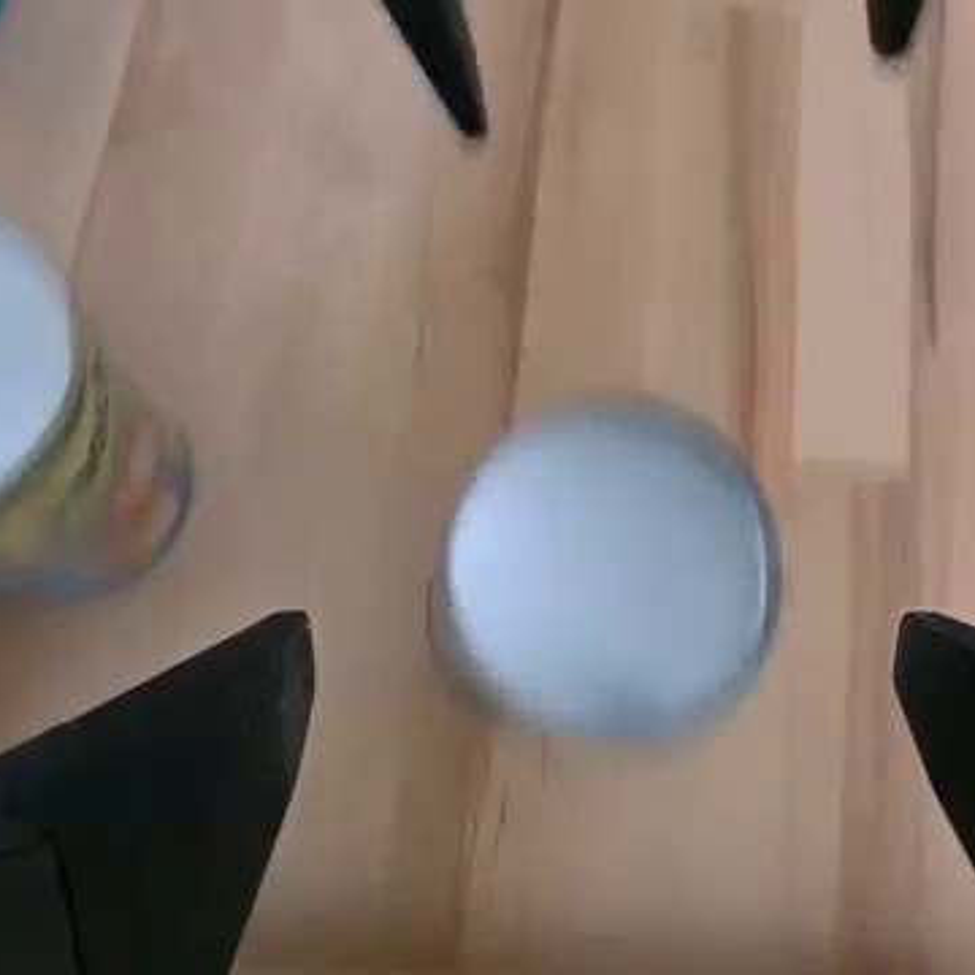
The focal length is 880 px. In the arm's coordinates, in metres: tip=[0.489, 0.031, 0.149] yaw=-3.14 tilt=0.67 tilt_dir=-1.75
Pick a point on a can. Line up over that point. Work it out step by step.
Can: pixel (610, 578)
Going straight down, the gripper lands at: (546, 682)
Offset right in the image ≈ 0.013 m
Offset up in the image ≈ 0.021 m
Image right, in the arm's axes = (cos(yaw), sin(yaw)) = (cos(-3.14), sin(-3.14)) = (-1.000, -0.002)
Image up, in the arm's axes = (-sin(yaw), cos(yaw)) = (0.002, -1.000)
Move = offset right * image right + offset up * image up = 0.013 * (-1.000, -0.002) + 0.021 * (0.002, -1.000) = (-0.013, -0.021) m
New position = tip + move = (0.489, 0.031) + (-0.013, -0.021) = (0.476, 0.010) m
Distance to move = sqrt((-0.013)^2 + (-0.021)^2) = 0.025 m
Lined up already (within 0.02 m)? 0.025 >= 0.02, so no
